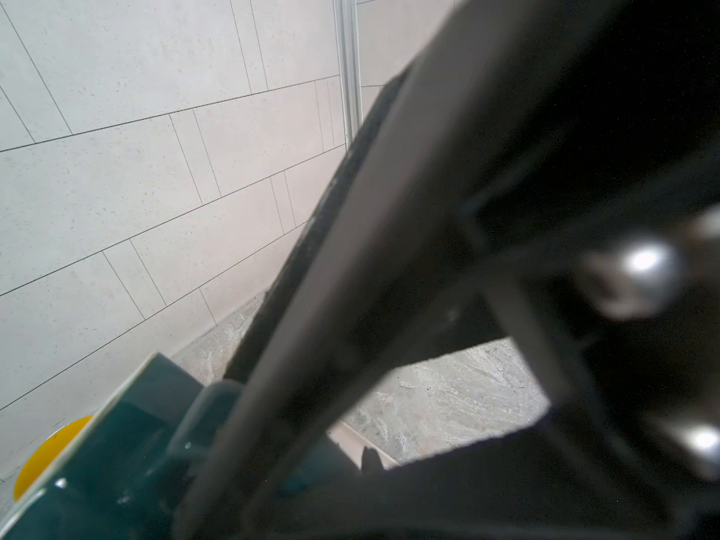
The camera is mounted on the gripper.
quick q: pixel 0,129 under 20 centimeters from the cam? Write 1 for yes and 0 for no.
0
